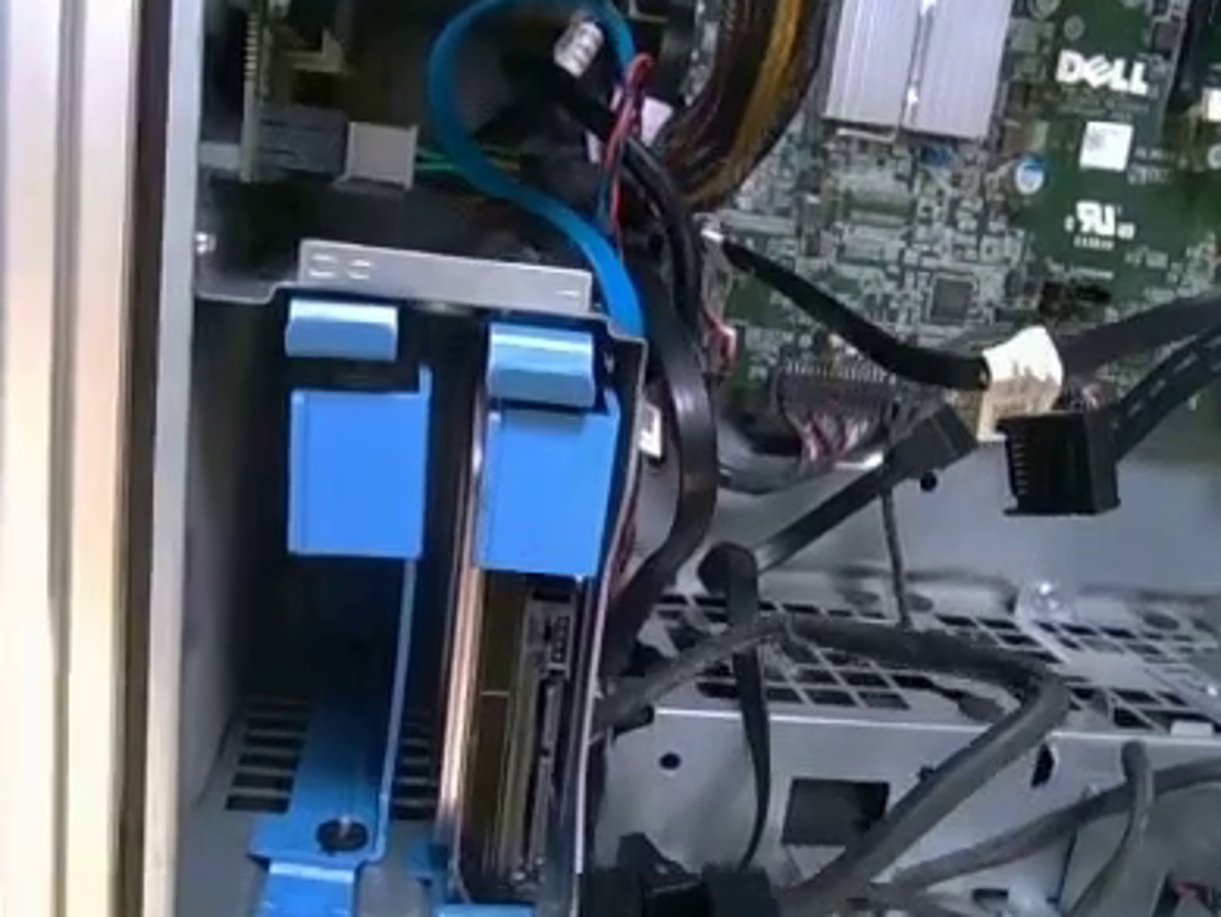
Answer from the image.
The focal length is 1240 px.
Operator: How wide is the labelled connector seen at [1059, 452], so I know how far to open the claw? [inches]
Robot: 0.6 inches
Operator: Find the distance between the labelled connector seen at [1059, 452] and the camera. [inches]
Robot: 6.5 inches
